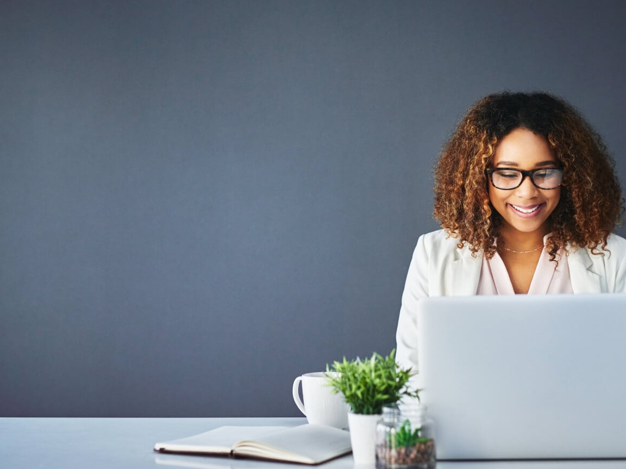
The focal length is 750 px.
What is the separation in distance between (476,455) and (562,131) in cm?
109

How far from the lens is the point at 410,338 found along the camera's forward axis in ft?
6.00

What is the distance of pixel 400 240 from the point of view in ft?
11.0

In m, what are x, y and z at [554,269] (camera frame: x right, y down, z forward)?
(0.62, 0.09, 1.95)

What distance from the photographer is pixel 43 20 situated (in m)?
3.49

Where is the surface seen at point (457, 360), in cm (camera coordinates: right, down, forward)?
(21, 18, 107)

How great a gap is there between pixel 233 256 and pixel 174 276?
29cm

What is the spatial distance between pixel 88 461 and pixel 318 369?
7.33ft

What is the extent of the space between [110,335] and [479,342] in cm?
264

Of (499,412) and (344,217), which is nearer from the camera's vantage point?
(499,412)

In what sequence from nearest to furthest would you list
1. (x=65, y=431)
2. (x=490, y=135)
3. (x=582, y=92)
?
(x=65, y=431), (x=490, y=135), (x=582, y=92)

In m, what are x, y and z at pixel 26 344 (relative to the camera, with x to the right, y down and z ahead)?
(-1.31, 0.50, 3.43)

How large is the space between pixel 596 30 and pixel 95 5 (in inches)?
89.3

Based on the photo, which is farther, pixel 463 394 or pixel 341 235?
pixel 341 235

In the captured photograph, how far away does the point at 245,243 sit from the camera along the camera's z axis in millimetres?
3419

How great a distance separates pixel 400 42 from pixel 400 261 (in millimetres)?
991

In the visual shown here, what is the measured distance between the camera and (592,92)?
330 cm

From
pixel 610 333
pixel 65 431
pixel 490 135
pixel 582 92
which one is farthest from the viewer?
pixel 582 92

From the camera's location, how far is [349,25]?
11.3 ft

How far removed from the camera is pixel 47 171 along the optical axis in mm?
3477

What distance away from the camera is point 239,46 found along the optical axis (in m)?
3.46

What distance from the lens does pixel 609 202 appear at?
1.97 m

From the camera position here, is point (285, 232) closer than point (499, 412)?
No
